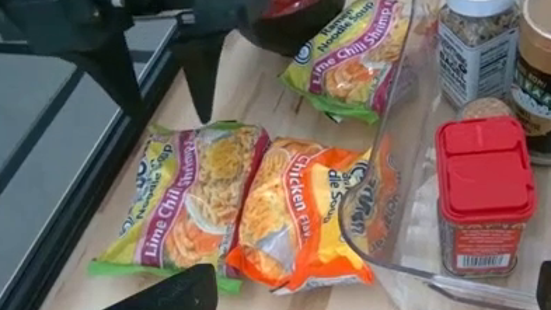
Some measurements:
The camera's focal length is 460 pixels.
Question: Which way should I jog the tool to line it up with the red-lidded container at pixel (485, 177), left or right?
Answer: right

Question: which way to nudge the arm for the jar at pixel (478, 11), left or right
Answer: right

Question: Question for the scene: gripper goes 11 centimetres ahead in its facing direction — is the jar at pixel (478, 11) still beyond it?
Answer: yes

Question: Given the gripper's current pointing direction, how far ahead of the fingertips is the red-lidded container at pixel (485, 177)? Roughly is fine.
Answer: 13 centimetres

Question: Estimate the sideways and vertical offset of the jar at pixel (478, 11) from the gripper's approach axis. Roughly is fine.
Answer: 7 centimetres right, 7 centimetres up

